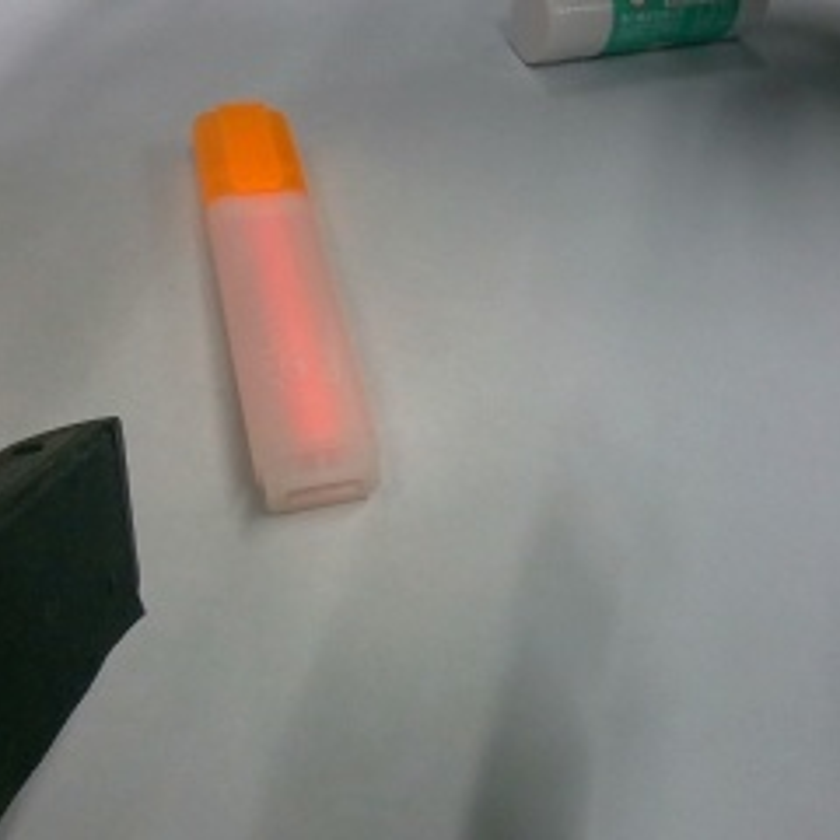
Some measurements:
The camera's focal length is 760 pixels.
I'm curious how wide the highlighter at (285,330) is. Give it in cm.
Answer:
Maybe 2.5 cm.
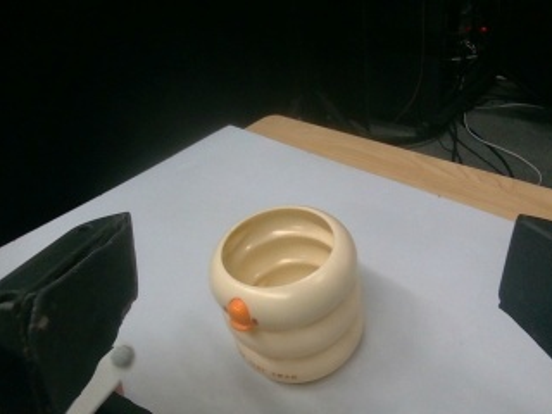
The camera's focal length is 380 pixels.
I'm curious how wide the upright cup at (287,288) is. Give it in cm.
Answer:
Maybe 8.8 cm.
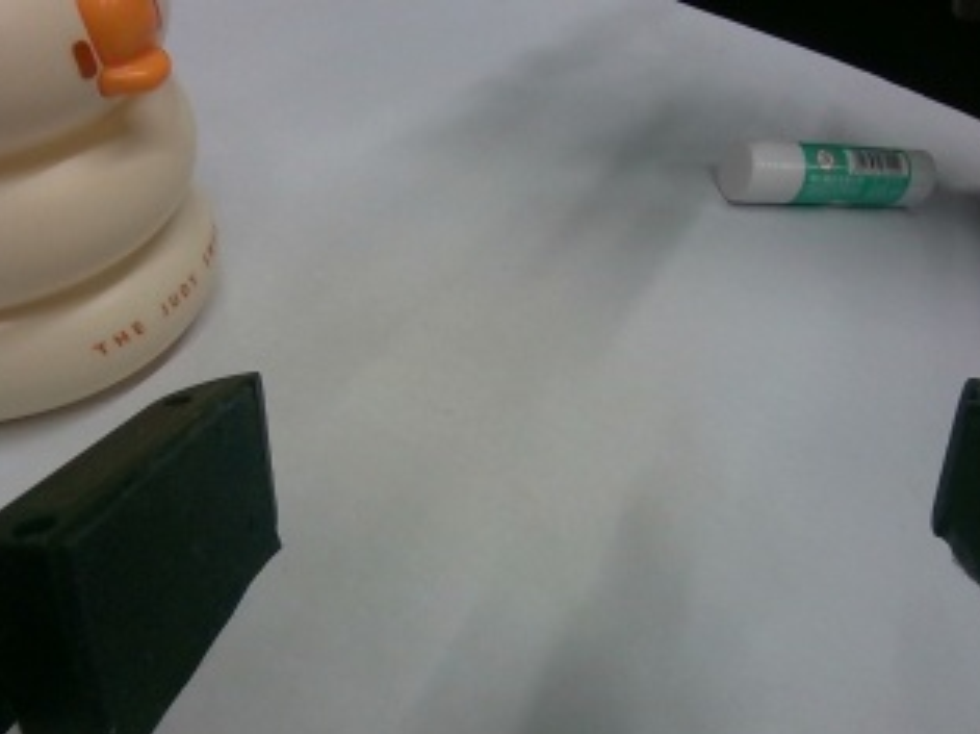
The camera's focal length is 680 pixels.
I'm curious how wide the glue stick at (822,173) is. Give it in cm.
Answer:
Maybe 2.4 cm.
